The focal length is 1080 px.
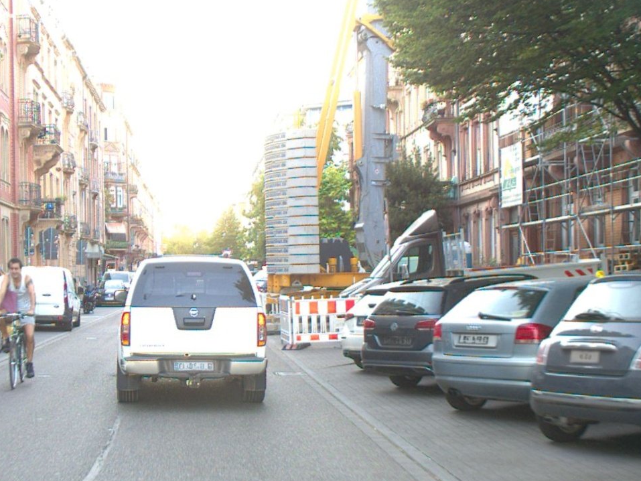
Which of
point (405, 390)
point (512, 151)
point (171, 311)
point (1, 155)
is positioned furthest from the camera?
point (1, 155)

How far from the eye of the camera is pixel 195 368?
485 inches

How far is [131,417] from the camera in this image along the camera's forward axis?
11720 mm

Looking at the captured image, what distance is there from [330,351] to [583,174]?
15500 millimetres

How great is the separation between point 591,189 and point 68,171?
126 ft

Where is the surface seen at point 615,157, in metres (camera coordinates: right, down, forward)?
(8.48, -2.25, 32.30)

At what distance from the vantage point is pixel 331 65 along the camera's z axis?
114 ft

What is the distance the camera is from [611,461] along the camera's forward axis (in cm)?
886

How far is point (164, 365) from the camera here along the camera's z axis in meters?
12.2

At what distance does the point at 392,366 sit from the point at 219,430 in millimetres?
4215

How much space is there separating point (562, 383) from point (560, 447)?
0.53 meters

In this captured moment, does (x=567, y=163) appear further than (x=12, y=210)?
No

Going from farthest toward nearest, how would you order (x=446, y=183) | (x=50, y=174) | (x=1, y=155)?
(x=50, y=174)
(x=446, y=183)
(x=1, y=155)

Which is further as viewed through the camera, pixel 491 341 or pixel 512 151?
pixel 512 151

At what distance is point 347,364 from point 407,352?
4.96 metres

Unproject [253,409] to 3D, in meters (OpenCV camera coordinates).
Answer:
(-0.78, 1.88, 12.56)

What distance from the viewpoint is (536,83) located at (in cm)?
1712

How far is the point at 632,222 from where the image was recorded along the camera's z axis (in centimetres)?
3163

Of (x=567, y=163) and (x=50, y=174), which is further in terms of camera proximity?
(x=50, y=174)

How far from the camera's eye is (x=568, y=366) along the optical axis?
31.5ft

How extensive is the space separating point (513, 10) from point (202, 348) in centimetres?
523

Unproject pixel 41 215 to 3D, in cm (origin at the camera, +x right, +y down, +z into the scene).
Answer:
(-1360, -117, 5191)

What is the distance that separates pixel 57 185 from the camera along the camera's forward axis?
6229 centimetres
